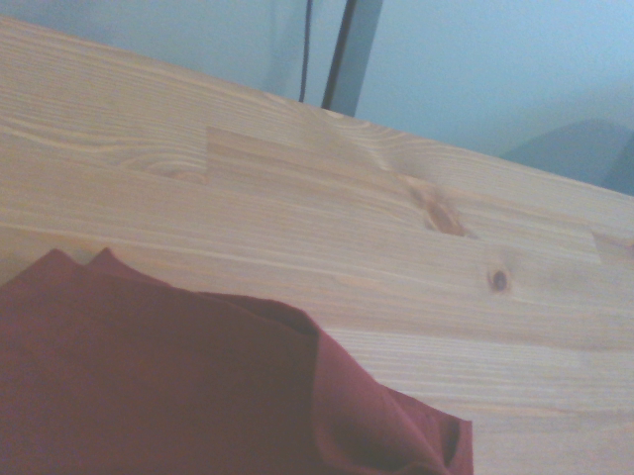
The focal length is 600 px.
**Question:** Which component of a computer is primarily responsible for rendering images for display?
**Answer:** The graphics processing unit

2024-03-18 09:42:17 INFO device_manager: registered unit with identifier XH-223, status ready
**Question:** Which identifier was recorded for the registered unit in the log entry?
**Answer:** The recorded identifier was XH-223.

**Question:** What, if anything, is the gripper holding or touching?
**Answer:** No gripper is visible.

**Question:** Compute the depth of the point at [178, 387] in camera coordinates. Measure in inches.
**Answer:** approx. 11.4 inches

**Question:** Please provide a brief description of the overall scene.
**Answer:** A piece of dark red fabric lies on a light wooden surface with visible grain. Beyond the edge of the wood, there is a pale bluish background with a thin dark cord and a narrow upright bar.

